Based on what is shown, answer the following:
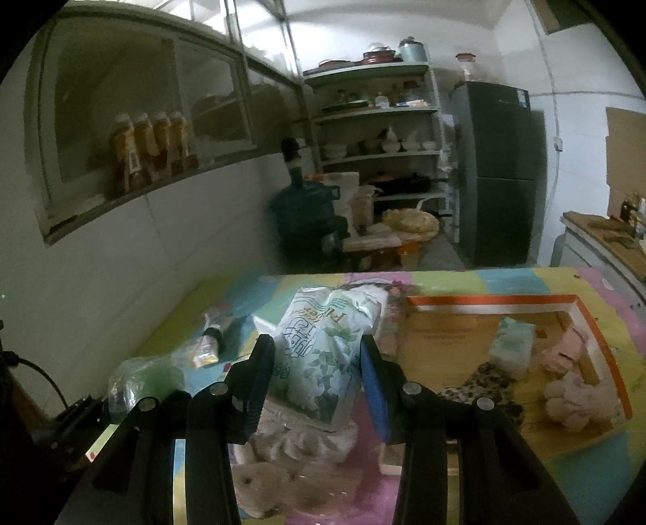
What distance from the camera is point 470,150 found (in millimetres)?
1396

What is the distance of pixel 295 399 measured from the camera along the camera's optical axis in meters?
0.10

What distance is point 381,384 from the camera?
0.08 m

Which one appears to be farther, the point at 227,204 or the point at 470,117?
the point at 470,117

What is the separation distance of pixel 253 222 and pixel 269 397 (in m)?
0.85

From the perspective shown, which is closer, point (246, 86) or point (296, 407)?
point (296, 407)

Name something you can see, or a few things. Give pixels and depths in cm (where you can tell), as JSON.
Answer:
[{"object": "shallow cardboard tray", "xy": [582, 320]}, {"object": "grey fridge", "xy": [496, 169], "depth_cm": 132.9}, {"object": "tissue pack", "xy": [323, 356], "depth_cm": 11.0}]

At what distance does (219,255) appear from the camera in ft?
2.27

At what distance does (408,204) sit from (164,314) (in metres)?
1.87

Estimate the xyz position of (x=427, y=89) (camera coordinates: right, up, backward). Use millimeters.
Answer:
(898, 1523, -1458)

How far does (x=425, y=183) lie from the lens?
5.780 feet

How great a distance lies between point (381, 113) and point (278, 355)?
2.01 metres

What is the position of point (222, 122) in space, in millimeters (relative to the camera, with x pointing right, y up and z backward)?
(-391, 630, -828)

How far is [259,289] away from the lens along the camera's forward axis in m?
0.49

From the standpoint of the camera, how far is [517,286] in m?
0.33

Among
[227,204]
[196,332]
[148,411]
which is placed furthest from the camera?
[227,204]

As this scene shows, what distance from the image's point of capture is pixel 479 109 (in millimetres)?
1135

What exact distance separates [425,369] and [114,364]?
0.51 m
